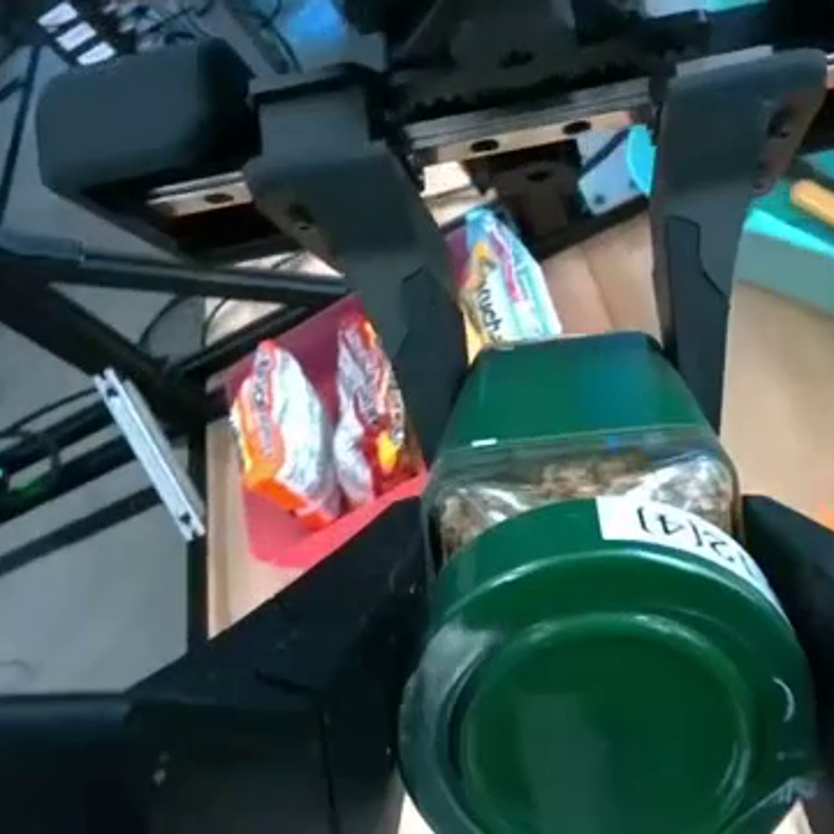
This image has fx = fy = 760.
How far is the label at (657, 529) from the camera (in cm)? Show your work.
Real size ≈ 1.8 cm
Edges: (599, 505), (761, 573)
Apparent size = √((761 - 599)² + (573 - 505)²) = 176 px
Depth = focal length · real size / apparent size = 760 · 1.8 / 176 = 7.8 cm
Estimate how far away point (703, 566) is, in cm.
7.4
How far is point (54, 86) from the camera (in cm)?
14.3
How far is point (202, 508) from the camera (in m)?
0.640
